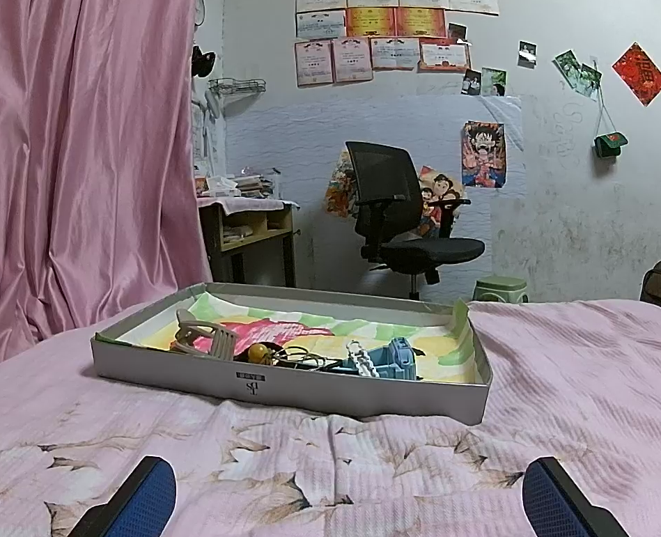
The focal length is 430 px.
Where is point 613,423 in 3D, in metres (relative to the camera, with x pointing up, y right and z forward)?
(-0.111, 0.220, 0.261)

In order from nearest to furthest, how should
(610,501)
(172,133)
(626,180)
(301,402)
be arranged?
(610,501), (301,402), (172,133), (626,180)

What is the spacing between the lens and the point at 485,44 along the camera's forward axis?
6.832 feet

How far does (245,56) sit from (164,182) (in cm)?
149.1

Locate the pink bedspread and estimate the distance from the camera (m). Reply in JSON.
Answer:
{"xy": [621, 428], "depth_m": 0.253}

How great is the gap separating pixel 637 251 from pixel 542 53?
4.253 ft

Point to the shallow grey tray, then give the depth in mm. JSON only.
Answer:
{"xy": [273, 390], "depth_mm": 313}

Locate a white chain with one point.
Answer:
[361,356]

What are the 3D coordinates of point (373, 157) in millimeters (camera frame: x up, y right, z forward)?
(550, 205, 2042)

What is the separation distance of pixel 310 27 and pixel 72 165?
1753 millimetres

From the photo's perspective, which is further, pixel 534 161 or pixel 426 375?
pixel 534 161

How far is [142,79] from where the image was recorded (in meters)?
1.20

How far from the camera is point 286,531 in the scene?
168 millimetres

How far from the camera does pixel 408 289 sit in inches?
91.35

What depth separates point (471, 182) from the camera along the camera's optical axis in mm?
2209

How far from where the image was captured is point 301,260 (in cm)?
237.5

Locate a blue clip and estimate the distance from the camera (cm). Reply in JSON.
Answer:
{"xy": [398, 359], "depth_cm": 32.3}

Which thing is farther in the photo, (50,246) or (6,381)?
(50,246)

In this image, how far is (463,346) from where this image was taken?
0.43m

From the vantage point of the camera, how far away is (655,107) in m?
1.96

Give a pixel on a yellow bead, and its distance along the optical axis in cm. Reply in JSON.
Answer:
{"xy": [260, 352], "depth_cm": 37.1}

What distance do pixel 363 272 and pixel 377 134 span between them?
765 mm
